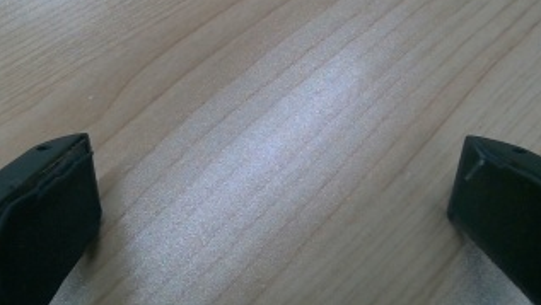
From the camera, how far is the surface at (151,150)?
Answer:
4 inches
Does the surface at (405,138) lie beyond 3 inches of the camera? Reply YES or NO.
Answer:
YES
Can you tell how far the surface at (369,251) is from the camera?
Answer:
4 inches
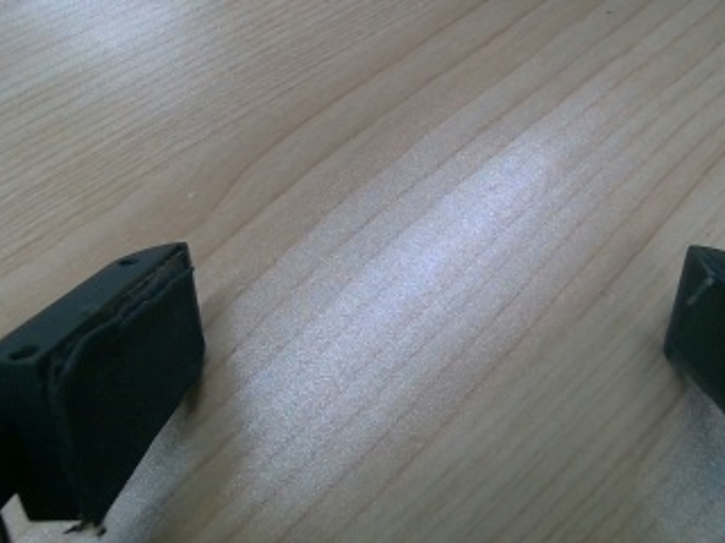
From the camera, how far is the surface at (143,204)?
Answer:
5 inches
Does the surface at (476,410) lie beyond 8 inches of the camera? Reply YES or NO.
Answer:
NO
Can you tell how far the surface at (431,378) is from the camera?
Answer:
4 inches
